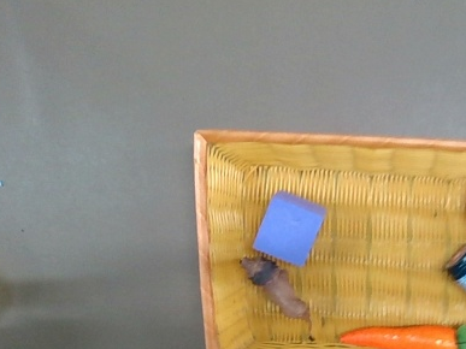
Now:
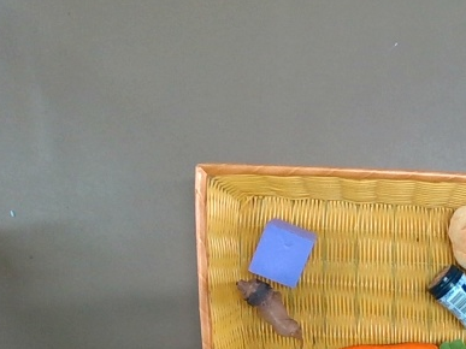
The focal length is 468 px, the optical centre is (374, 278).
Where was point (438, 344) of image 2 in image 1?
[455, 328]
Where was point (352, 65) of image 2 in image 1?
[366, 20]
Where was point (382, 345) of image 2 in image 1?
[395, 328]
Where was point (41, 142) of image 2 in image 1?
[27, 105]
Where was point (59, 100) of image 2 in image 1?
[44, 58]
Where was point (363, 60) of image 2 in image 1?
[378, 14]
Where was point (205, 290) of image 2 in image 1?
[206, 268]
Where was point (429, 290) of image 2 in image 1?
[447, 270]
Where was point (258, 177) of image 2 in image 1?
[262, 145]
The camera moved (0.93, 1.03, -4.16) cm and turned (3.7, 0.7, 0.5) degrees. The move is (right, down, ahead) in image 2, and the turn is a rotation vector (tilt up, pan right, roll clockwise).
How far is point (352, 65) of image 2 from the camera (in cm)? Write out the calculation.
Same point in image 1: (366, 20)
Lens distortion: small
Without the rotation = (366, 20) rotated by (-3.7, -0.7, -0.5) degrees = (359, 58)
Disparity in x = 359 - 352 = 7 px, too small to triangulate
Estimated depth ≈ 57.9 cm
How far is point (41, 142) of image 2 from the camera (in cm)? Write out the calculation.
Same point in image 1: (27, 105)
Lens distortion: too large to triangulate
Estimated depth ≈ 59.2 cm
